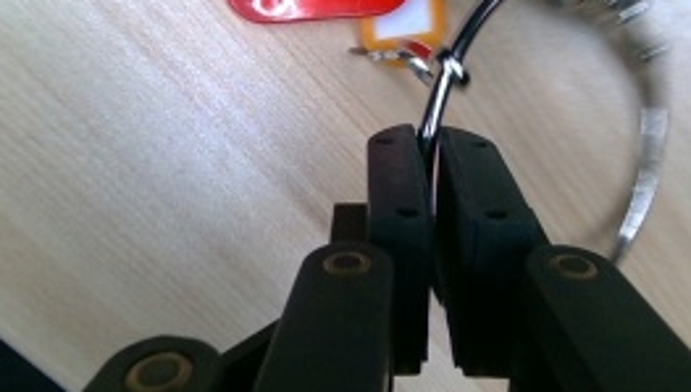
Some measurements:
What's the depth of the point at [243, 72] in this frame?

0.148 m.

Taking depth into account, what's the distance between the point at [529, 74] and the point at [574, 306]?

0.096 m.

Compared with the point at [574, 306], is the point at [109, 51] farther from the camera? (yes/no)

Yes.

i need the depth for the point at [529, 74]

0.147 m.

